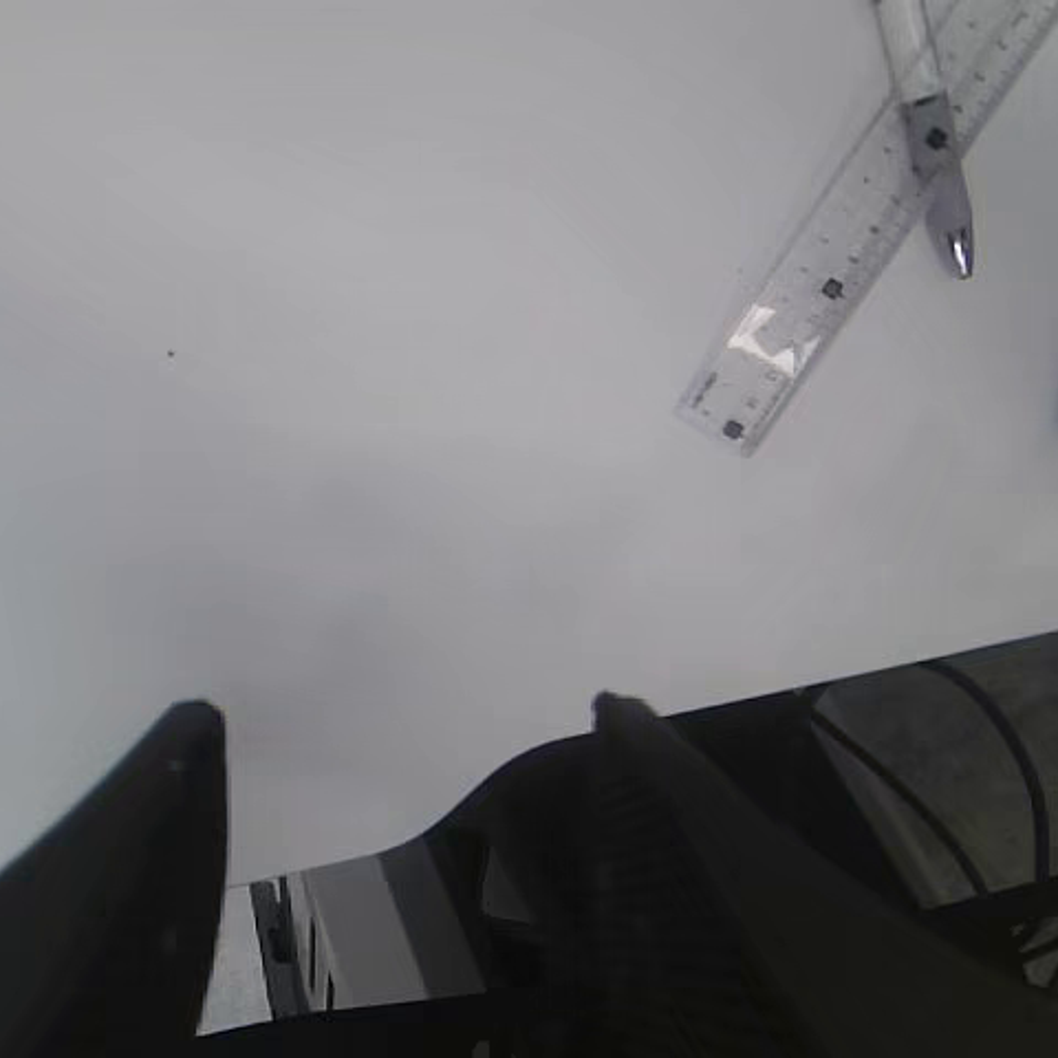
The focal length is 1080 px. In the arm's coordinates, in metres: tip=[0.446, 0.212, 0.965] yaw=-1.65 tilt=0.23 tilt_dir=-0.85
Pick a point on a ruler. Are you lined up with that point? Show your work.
Ruler: at (876, 199)
Going straight down, the gripper lands at: (290, 465)
Offset right in the picture ≈ 0.175 m
Offset up in the picture ≈ 0.077 m
Picture right, in the arm's axes = (cos(yaw), sin(yaw)) = (cos(-1.65), sin(-1.65)) = (-0.079, -0.997)
Picture up, in the arm's axes = (-sin(yaw), cos(yaw)) = (0.997, -0.079)
Move = offset right × picture right + offset up × picture up = 0.175 × (-0.079, -0.997) + 0.077 × (0.997, -0.079) = (0.063, -0.181) m
Goal = tip + move = (0.446, 0.212) + (0.063, -0.181) = (0.509, 0.031) m
Distance to move = √(0.063² + (-0.181)²) = 0.192 m
Lined up (within 0.02 m)? 0.192 ≥ 0.02, so no
